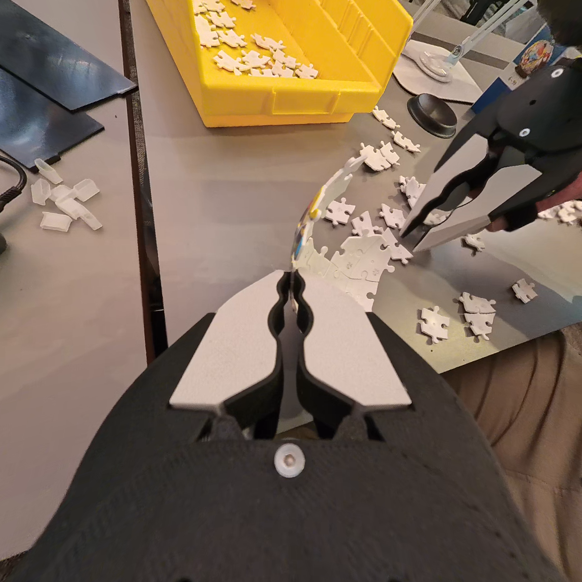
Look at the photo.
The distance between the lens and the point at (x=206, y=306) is 18.2 centimetres.
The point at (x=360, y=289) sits 20.0 centimetres from the camera.
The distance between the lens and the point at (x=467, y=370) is 30.5 centimetres.
